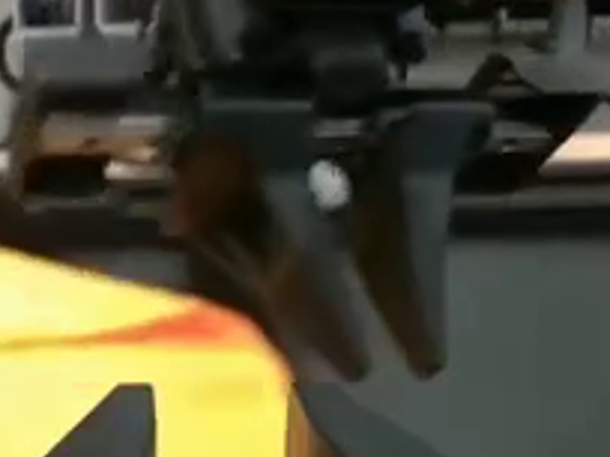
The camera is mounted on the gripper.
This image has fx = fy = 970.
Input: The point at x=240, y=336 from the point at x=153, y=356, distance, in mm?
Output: approximately 44 millimeters
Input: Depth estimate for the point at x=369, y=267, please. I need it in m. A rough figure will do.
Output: approximately 0.29 meters
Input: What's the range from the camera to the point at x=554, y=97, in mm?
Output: approximately 324 millimeters
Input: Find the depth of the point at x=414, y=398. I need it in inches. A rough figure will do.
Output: approximately 17 inches
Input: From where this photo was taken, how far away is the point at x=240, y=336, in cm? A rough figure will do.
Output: approximately 46 centimeters
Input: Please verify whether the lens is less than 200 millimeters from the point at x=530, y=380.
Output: no
